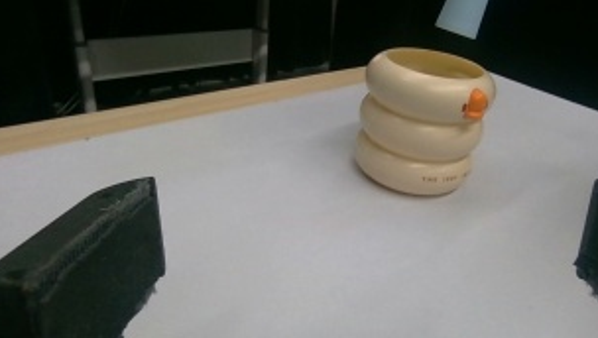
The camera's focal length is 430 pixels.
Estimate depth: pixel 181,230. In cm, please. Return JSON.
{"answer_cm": 28.8}
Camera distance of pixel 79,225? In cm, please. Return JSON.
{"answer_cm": 6.7}
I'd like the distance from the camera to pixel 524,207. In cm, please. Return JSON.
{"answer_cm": 34.8}
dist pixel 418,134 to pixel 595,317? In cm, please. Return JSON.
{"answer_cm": 16.3}
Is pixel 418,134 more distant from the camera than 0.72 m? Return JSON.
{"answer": false}
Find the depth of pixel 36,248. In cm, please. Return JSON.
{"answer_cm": 6.2}
